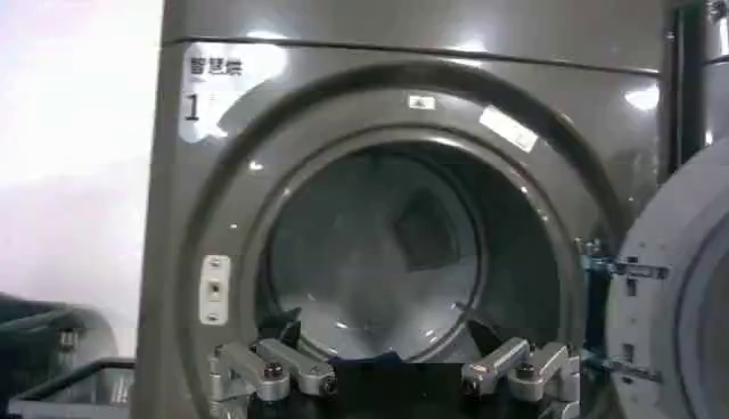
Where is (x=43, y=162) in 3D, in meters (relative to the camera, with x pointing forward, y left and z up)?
(0.372, 0.318, 0.048)

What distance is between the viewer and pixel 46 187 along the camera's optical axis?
37.2cm

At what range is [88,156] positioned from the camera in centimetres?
37.5

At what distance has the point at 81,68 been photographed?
1.238ft

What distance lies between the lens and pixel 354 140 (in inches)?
6.95

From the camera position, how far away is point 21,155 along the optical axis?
0.37m

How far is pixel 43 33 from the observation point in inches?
14.92

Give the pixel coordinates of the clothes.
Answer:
(370,360)

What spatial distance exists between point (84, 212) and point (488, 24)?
1.312 ft

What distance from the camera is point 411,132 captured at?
0.603 feet

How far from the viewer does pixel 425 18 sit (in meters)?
0.18

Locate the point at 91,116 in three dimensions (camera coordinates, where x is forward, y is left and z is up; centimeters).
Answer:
(37.6, 27.2, 9.4)
